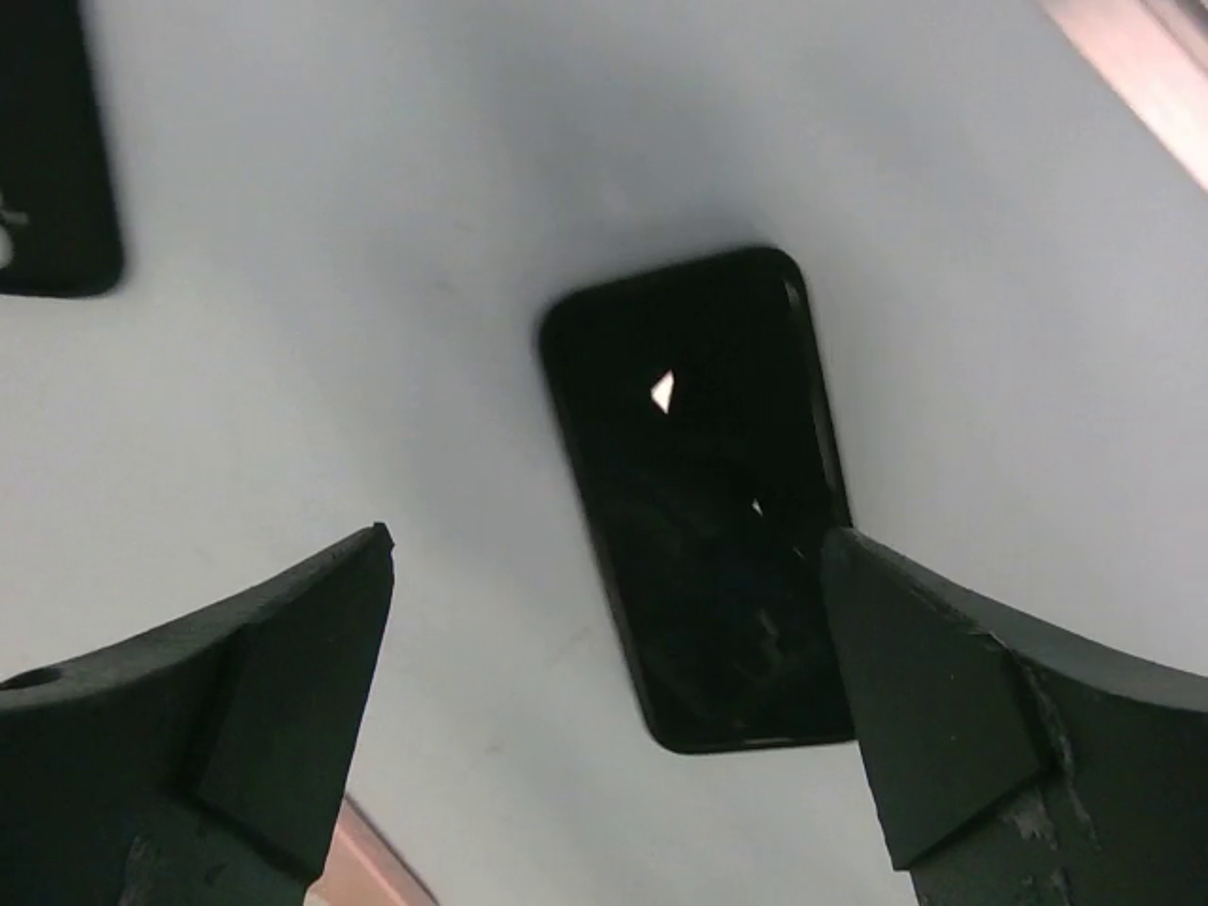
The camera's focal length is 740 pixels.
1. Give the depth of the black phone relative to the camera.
21.4 cm
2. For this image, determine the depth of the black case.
22.7 cm
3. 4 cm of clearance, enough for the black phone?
No
